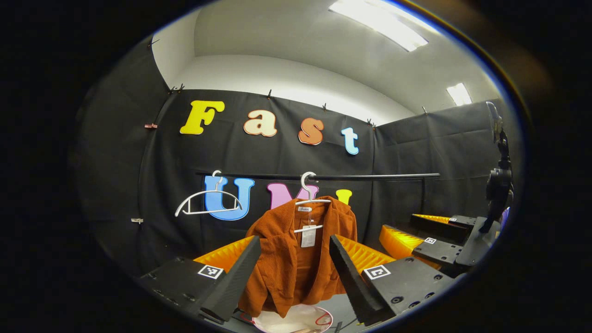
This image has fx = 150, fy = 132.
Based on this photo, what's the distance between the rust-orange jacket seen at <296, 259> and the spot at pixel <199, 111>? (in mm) 1152 millimetres
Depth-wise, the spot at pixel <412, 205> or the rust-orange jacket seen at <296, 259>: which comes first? the rust-orange jacket seen at <296, 259>
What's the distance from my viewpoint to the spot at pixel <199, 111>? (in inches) 32.9 inches
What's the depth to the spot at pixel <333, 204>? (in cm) 44.5 centimetres
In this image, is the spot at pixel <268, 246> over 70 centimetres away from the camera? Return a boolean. false
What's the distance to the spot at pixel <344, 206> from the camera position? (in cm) 46.5 centimetres
